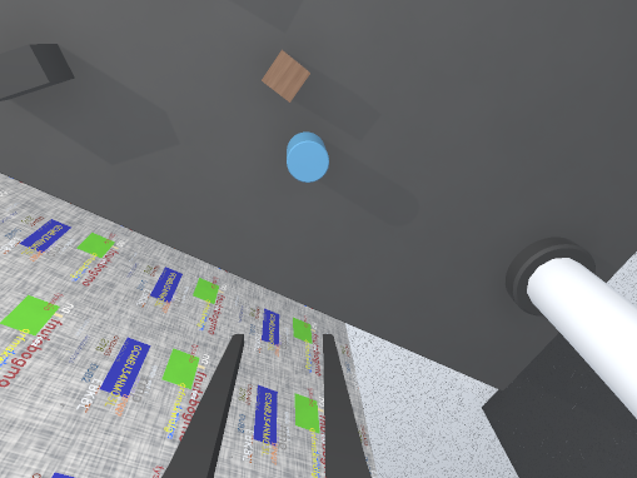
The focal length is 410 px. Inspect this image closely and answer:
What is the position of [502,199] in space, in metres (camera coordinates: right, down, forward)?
(0.186, -0.040, 0.419)

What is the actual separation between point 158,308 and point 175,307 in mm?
36

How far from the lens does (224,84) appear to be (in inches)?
13.96

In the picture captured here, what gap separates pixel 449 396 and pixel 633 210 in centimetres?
150.7

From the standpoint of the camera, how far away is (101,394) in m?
0.568

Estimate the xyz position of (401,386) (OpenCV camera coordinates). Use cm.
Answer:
(33.9, 60.6, 171.1)

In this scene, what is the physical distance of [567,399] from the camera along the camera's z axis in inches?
57.84

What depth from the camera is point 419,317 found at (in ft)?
1.560

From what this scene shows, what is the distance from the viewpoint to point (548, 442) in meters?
1.463

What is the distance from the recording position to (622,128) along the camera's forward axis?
39.6 cm

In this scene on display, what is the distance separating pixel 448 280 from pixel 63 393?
508 millimetres

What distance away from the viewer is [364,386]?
5.567ft

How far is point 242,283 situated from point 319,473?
1.524 feet

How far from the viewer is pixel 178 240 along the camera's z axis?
16.29 inches

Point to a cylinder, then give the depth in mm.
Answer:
(307, 157), 347 mm

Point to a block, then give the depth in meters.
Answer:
(285, 75), 0.329 meters
